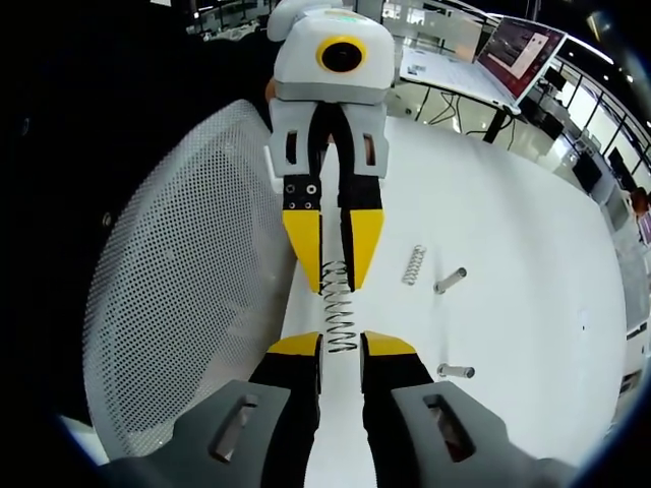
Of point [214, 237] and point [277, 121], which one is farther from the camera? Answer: Point [214, 237].
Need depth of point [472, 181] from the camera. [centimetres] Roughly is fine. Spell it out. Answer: Thirty-four centimetres.
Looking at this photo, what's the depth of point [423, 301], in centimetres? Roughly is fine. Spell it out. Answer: Twenty-four centimetres.
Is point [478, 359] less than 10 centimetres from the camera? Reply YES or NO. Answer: NO.
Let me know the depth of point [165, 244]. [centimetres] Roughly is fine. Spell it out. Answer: Fourteen centimetres.
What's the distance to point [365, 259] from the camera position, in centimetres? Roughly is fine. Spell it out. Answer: Twelve centimetres.
